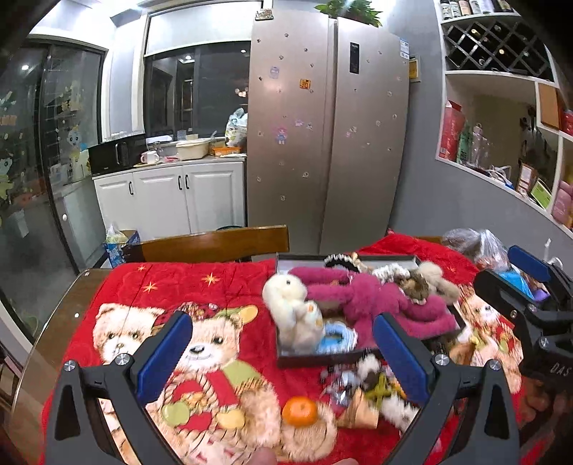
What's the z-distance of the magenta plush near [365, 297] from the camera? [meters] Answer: about 0.290 m
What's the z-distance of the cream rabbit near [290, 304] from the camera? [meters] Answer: about 0.242 m
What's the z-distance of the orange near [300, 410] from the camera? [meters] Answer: about 0.185 m
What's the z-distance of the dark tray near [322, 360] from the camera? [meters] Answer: about 0.244 m
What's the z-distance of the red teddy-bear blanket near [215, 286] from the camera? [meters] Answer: about 0.382 m
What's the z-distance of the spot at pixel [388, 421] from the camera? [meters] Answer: about 0.181 m
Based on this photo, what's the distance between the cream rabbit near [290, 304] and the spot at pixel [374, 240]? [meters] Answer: about 1.304 m
